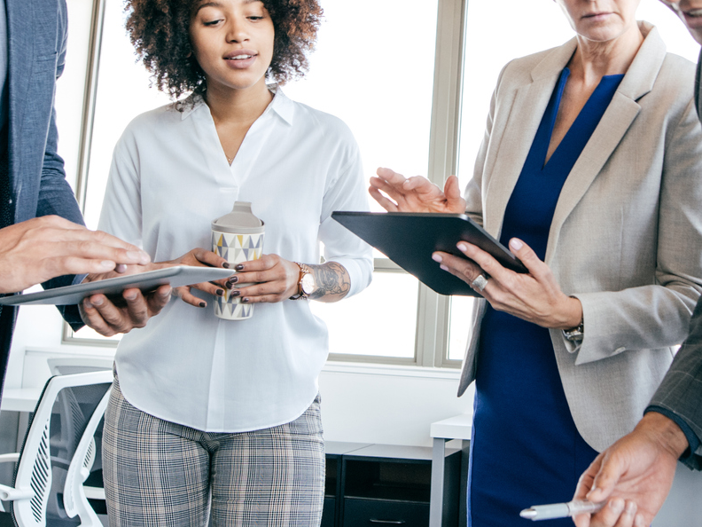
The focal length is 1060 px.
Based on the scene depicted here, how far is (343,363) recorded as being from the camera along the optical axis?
563cm

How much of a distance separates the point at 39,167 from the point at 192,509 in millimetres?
693

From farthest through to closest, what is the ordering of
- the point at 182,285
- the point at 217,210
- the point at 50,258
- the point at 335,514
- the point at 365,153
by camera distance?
the point at 365,153 → the point at 335,514 → the point at 217,210 → the point at 182,285 → the point at 50,258

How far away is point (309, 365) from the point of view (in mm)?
1915

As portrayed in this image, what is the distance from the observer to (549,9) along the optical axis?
5.56m

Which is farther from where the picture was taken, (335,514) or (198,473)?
(335,514)

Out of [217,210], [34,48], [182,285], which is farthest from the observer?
[217,210]

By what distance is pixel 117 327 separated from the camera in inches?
62.1

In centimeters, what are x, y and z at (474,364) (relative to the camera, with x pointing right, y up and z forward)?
(21, -17, 179)

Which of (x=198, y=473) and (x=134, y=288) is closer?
(x=134, y=288)

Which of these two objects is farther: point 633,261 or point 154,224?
point 154,224

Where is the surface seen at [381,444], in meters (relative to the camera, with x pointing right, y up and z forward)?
(0.13, -0.73, 4.34)

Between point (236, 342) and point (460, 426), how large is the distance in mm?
2469

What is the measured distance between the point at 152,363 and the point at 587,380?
75 centimetres

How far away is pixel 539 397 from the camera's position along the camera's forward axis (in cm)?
166

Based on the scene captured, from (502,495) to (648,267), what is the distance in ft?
1.42

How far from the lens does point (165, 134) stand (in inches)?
83.5

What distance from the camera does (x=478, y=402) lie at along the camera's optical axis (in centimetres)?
178

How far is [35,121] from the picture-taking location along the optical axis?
4.74 feet

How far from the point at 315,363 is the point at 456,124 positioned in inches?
150

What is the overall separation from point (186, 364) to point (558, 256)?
661 mm

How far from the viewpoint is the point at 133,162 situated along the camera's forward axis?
2.13 meters

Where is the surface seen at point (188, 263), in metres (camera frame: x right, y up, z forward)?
(-0.29, 0.00, 1.93)
